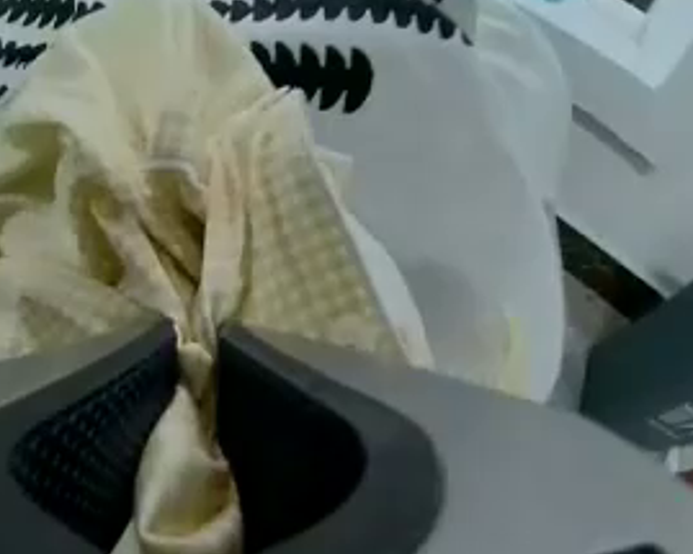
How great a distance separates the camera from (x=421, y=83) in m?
0.25

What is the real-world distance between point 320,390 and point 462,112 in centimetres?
23.8

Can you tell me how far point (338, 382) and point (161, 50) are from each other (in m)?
0.18

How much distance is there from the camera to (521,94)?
34.5 cm

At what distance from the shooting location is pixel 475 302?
10.54 inches

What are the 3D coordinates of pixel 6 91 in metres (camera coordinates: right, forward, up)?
(-0.266, 0.204, 0.134)

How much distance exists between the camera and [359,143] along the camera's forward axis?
26.0 cm

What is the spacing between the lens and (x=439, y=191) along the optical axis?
0.878 ft

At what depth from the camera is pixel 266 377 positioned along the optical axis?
94mm

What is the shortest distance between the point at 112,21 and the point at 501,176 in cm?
27.3

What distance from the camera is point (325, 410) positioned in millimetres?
81

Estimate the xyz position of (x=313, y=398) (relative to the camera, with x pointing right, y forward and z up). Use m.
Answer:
(-0.006, 0.083, -0.025)

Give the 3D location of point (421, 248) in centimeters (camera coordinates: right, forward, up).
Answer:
(4.9, 26.9, 1.7)

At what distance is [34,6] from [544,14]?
66.5 cm

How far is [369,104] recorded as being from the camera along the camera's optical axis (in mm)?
253

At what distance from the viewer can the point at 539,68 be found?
0.35 metres
